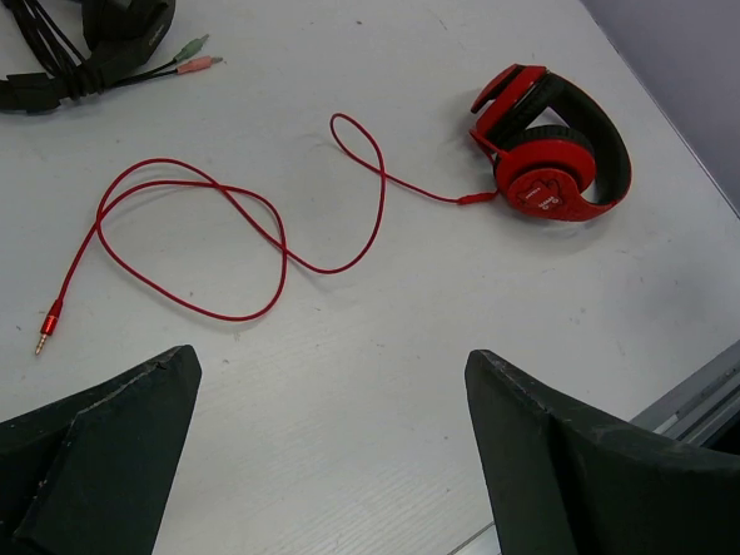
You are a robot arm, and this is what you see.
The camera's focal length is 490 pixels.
Q1. If you want to line up with the plug at (48, 327), is it a left or a right move? Tell me briefly.
A1. Looks like left.

Q2. What's the remaining forward stroke to the plug at (48, 327)? Measure in mm. Tell me briefly.
A2. 103 millimeters or so.

